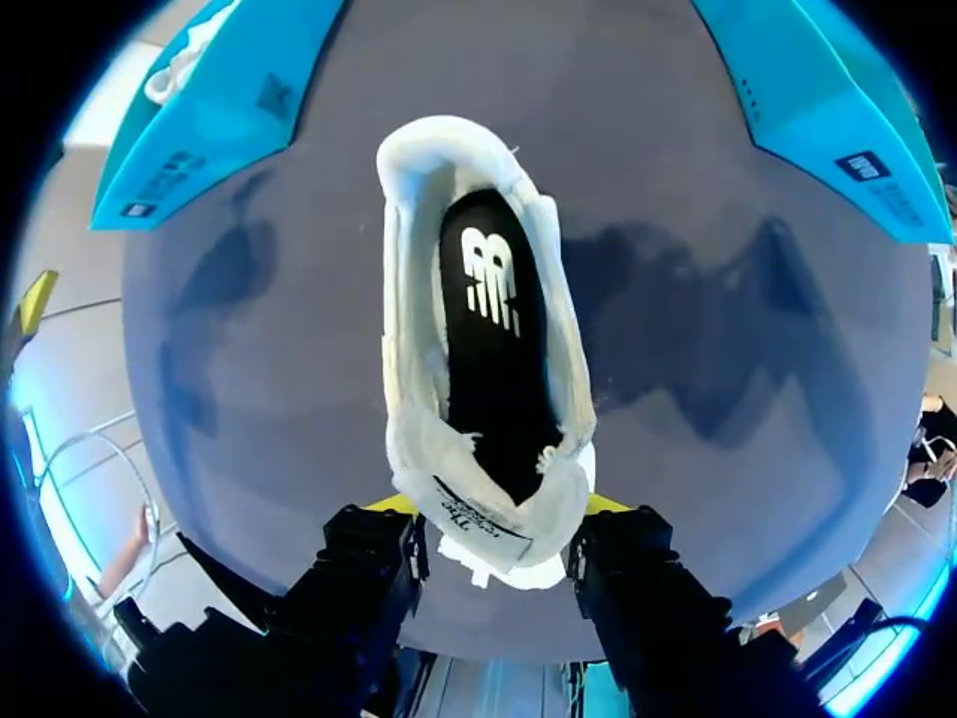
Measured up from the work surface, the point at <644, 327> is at 0 cm.
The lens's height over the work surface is 21 cm.
